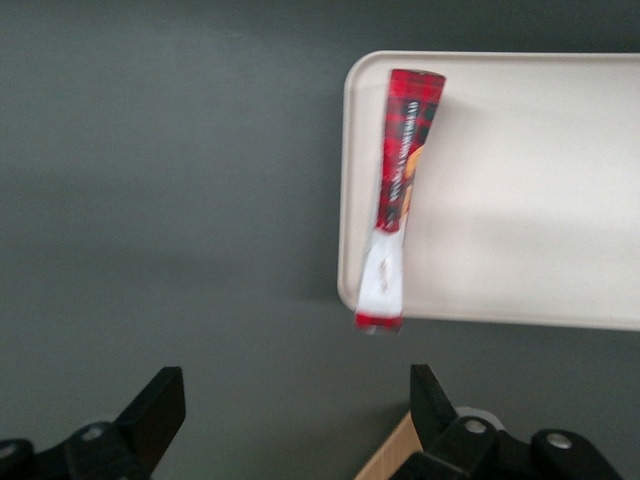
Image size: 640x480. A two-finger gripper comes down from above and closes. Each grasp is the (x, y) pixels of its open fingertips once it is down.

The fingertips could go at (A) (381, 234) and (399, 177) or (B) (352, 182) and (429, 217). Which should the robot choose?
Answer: B

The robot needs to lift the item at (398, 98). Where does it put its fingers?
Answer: [[361, 202], [419, 210]]

